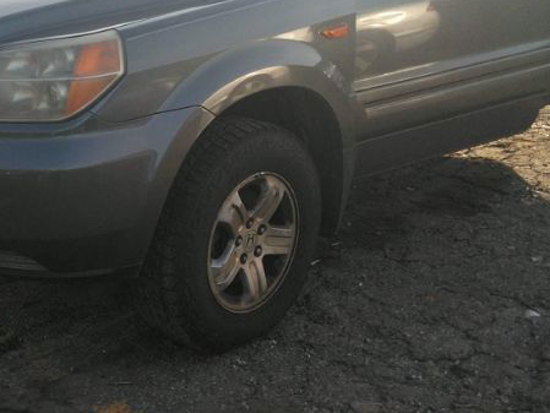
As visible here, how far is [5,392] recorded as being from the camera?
3136 millimetres

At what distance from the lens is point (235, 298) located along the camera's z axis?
3418 mm

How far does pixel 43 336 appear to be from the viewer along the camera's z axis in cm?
352

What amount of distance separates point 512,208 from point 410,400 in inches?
77.0

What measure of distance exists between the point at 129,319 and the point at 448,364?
109 cm

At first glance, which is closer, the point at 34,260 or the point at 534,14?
the point at 34,260

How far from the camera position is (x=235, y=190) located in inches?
128

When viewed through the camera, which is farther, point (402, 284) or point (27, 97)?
point (402, 284)

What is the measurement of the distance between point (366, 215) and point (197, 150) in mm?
1823

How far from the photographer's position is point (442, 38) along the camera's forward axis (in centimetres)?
404

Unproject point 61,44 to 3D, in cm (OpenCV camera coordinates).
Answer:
(-60, -46, 288)

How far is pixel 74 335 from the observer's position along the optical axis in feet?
11.6

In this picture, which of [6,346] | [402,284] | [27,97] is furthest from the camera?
[402,284]

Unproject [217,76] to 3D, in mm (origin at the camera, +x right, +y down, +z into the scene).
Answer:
(-173, -391, 3124)

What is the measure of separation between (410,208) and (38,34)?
248cm

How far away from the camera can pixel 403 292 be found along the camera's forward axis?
405cm

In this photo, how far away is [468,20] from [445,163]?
162 centimetres

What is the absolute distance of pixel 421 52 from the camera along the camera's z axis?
3.95 metres

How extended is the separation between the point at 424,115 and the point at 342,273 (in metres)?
0.69

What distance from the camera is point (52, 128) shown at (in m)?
2.85

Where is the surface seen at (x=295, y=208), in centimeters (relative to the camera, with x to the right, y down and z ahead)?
(7, 1, 350)

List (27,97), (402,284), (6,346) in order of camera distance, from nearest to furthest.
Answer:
(27,97)
(6,346)
(402,284)

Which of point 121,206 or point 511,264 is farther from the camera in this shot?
point 511,264
